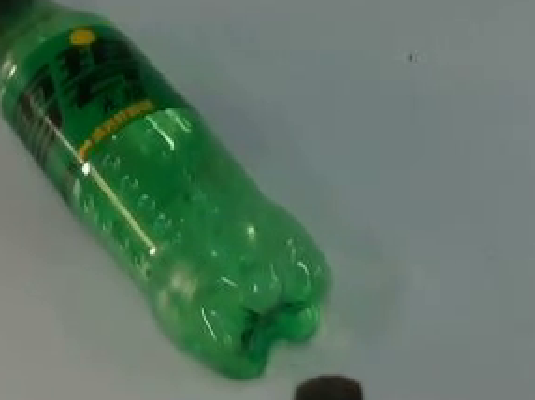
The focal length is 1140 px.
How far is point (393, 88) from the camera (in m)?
0.525
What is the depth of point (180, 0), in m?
0.567
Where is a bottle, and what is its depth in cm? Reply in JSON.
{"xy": [231, 273], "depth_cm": 41.5}
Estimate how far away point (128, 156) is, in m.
0.440
